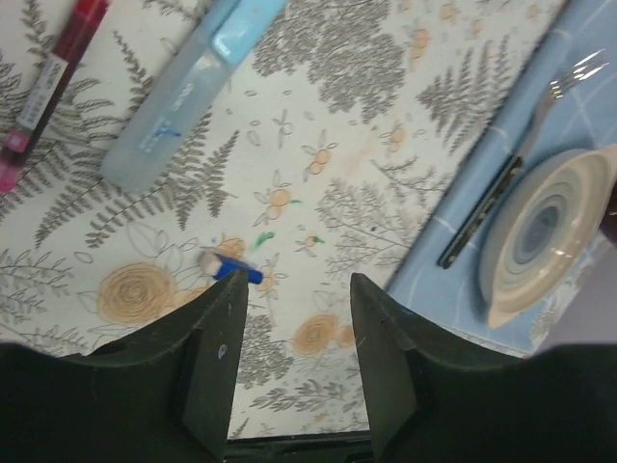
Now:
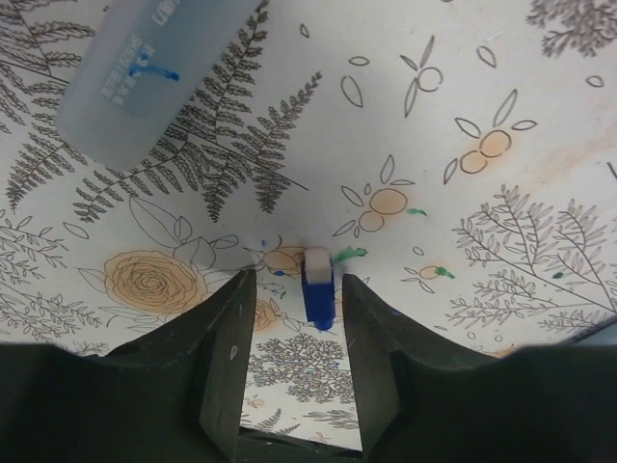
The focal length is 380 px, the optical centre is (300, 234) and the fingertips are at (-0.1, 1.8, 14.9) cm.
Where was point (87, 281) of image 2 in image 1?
[83, 304]
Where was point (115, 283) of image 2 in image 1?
[106, 300]
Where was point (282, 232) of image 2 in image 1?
[224, 230]
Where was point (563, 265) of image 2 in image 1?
[373, 221]
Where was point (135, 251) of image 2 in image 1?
[126, 266]
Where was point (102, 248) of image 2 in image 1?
[101, 269]
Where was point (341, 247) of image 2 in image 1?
[259, 234]
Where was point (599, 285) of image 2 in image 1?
[393, 231]
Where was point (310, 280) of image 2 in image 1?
[244, 263]
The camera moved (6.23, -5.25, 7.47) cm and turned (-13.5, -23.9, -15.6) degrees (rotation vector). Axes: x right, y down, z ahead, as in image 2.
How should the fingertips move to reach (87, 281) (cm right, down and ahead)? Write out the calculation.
Same point in image 1: (83, 304)
Lens distortion: small
Without the rotation = (83, 304) rotated by (13.5, 23.9, 15.6) degrees = (263, 177)
Parallax in x = 263 - 87 = 176 px
Pixels from centre = 263 - 300 = -37 px
Depth = (focal length × move right - pixels from centre × move ahead) / parallax = (380 × 6.23 - (-37) × 7.47) / 176 = (2367.4 - (-276.39)) / 176 = 2643.79 / 176 = 15.0 cm
Right of the camera = (x - centre x) × depth / focal length = (87 - 300) × 15.0 / 380 = -8.4 cm
Down from the camera = (y - centre y) × depth / focal length = (281 - 234) × 15.0 / 380 = 1.9 cm
Offset = (right, down, depth) - fingertips = (-8.4, 1.9, 15.0) - (-0.1, 1.8, 14.9) = (-8.3, 0.1, 0.1) cm
Between the fingers? no
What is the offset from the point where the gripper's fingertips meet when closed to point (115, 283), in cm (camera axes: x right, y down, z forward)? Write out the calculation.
Same point in image 1: (106, 300)
Lens distortion: small
Without the rotation = (106, 300) rotated by (13.5, 23.9, 15.6) degrees = (280, 179)
Parallax in x = 280 - 115 = 165 px
Pixels from centre = 280 - 300 = -20 px
Depth = (focal length × move right - pixels from centre × move ahead) / parallax = (380 × 6.23 - (-20) × 7.47) / 165 = (2367.4 - (-149.4)) / 165 = 2516.8 / 165 = 15.3 cm
Right of the camera ≈ -7.6 cm
Down from the camera ≈ 2.0 cm
Offset = (right, down, depth) - fingertips = (-7.6, 2.0, 15.3) - (-0.1, 1.8, 14.9) = (-7.5, 0.2, 0.4) cm
Between the fingers? no
